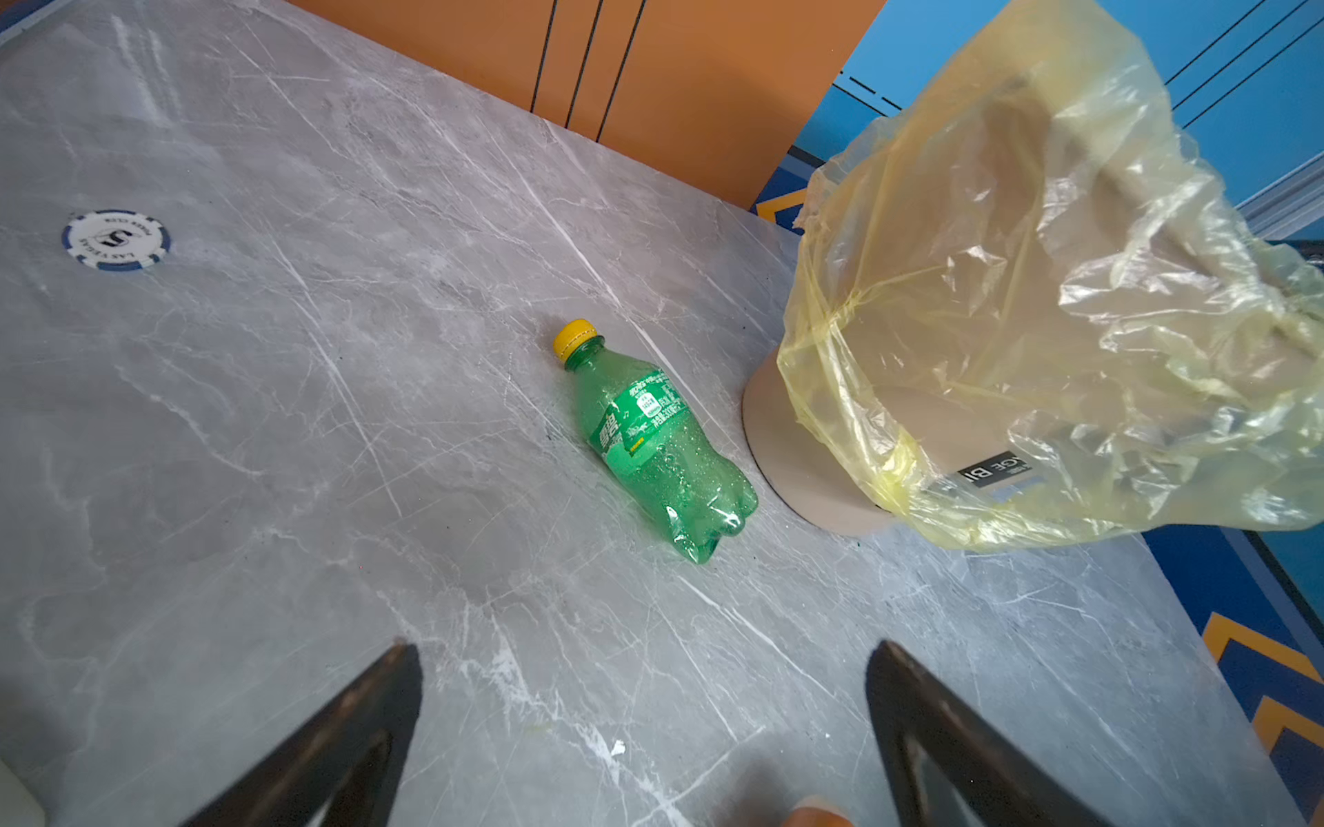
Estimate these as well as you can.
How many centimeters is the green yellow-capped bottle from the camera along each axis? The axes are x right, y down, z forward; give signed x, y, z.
(2.6, 4.4, 26.3)
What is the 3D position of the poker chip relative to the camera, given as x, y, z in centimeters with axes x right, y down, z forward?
(-28.7, -8.4, 24.9)
